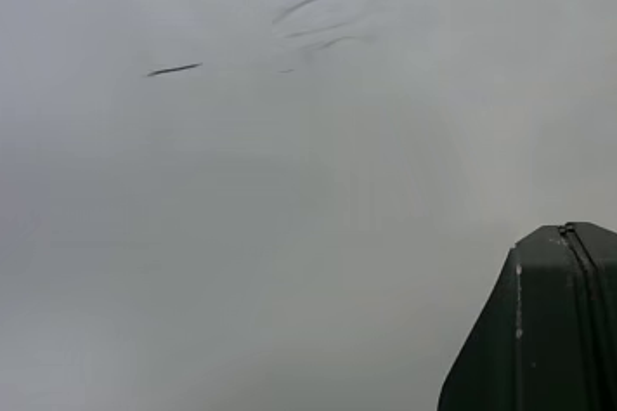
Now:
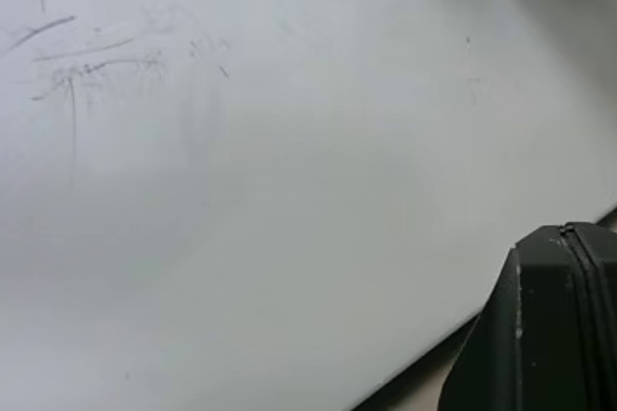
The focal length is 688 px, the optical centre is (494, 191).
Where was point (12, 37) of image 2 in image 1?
[272, 16]
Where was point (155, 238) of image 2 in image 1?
[368, 193]
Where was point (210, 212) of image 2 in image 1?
[409, 171]
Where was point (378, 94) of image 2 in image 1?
[538, 67]
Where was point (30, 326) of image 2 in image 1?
[277, 267]
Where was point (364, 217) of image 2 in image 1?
[524, 179]
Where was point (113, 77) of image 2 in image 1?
[342, 51]
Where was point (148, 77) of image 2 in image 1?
[367, 51]
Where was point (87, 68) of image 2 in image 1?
[323, 43]
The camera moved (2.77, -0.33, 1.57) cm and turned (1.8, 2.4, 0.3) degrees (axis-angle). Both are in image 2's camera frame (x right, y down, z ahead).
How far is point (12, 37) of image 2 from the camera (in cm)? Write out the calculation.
Same point in image 1: (272, 16)
Lens distortion: too large to triangulate
Depth by eye ~ 9.8 cm
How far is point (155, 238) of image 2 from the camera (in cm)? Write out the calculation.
Same point in image 1: (368, 193)
Lens distortion: small
Corrected for the turn = (368, 193) rotated by (-1.8, -2.4, -0.3) degrees = (338, 215)
Disparity in x = 338 - 155 = 183 px
Pixels from centre = 338 - 494 = -156 px
Depth = (focal length * move right - pixels from centre * move ahead) / disparity = (688 * 2.77 - (-156) * 1.57) / 183 = (1905.76 - (-244.92)) / 183 = 2150.68 / 183 = 11.8 cm
